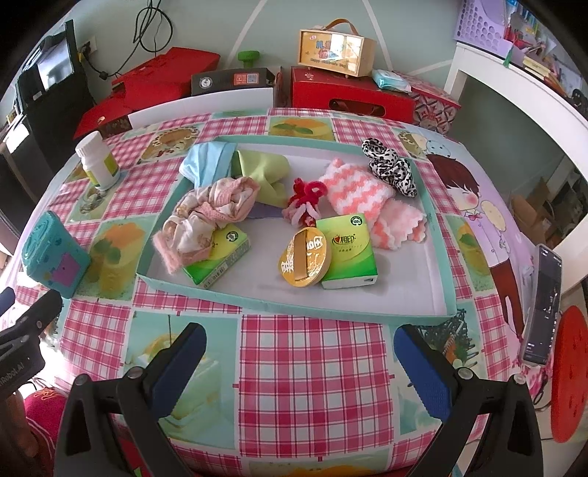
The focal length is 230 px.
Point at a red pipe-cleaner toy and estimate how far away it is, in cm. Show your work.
Position in the image: (307, 200)
Endpoints: (298, 226), (311, 181)
Apparent span = √((311 - 298)² + (226 - 181)²) = 47 px
Actual span ≈ 4.6 cm
Distance = focal length · actual span / apparent span = 230 · 4.6 / 47 = 22.5 cm
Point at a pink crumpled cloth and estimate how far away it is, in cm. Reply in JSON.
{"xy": [206, 217], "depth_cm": 17.9}
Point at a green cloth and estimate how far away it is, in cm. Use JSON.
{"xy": [265, 169], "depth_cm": 21.1}
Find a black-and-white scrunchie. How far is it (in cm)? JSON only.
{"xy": [390, 165], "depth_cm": 22.3}
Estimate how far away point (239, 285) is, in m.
0.198
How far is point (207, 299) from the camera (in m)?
0.184
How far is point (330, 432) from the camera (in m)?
0.135
